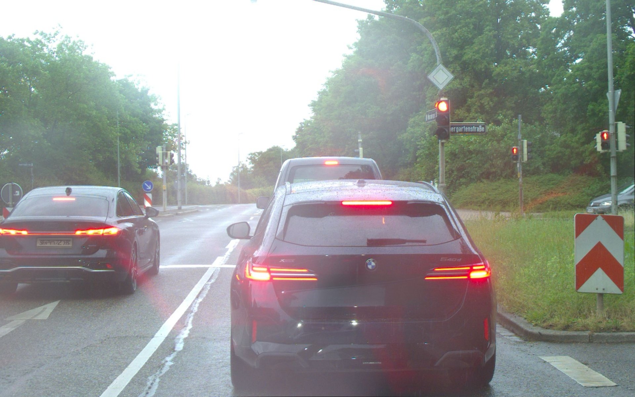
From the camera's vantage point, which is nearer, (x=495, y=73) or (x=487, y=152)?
(x=487, y=152)

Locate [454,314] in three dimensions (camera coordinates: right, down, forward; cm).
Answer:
(90, 78, 737)

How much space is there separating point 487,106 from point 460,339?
54041 millimetres

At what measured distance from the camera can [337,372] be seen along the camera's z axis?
7.28 metres

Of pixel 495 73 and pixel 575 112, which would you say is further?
pixel 495 73

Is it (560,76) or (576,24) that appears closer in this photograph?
(576,24)

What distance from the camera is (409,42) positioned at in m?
68.7

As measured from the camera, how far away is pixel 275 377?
24.0ft

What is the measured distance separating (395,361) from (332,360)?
398 mm

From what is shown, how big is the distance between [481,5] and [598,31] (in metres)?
8.99

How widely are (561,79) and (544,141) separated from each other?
4.65m

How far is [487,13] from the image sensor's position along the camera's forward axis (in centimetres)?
6233

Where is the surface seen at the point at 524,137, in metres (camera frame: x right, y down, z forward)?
(9.93, -2.68, 53.99)

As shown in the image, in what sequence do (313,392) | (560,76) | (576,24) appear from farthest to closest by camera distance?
(560,76)
(576,24)
(313,392)

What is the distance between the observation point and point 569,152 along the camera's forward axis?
2064 inches

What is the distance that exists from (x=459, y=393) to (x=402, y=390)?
21.6 inches

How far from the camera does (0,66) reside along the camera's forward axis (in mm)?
74369

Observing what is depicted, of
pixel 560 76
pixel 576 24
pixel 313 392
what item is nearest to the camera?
pixel 313 392

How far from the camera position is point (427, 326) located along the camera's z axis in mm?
7295

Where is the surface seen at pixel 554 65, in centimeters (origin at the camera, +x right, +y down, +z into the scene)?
(1184, -636, 5615)

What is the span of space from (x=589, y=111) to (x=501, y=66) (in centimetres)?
958

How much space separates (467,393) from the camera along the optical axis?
7.65m

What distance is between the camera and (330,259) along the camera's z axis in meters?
7.33
